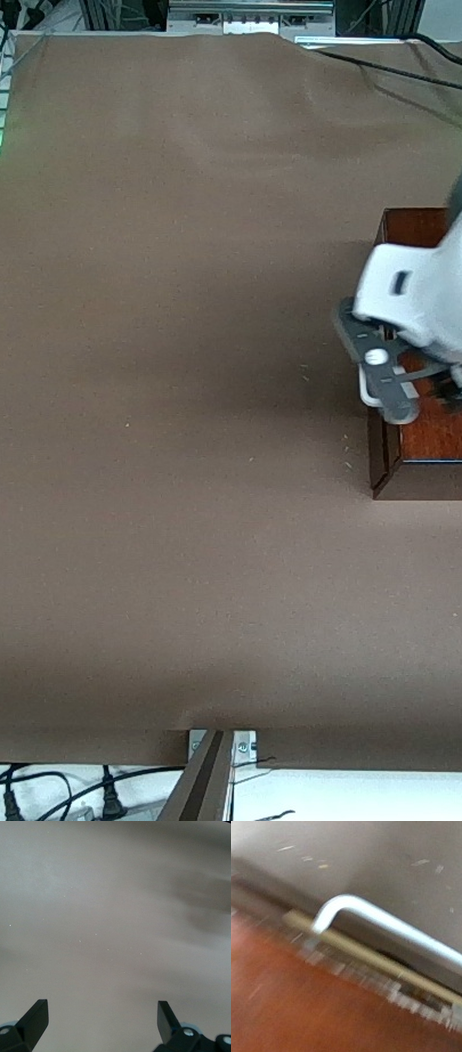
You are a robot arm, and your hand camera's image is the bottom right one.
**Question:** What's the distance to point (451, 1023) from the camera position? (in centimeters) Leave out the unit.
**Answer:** 26.6

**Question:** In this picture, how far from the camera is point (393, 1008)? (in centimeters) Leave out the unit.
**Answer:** 25.6

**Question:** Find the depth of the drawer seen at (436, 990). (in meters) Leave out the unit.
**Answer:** 0.307

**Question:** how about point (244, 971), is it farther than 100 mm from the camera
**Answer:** Yep.

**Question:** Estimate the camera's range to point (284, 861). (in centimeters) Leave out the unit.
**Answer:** 43.0

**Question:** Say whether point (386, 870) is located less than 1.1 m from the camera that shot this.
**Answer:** Yep.

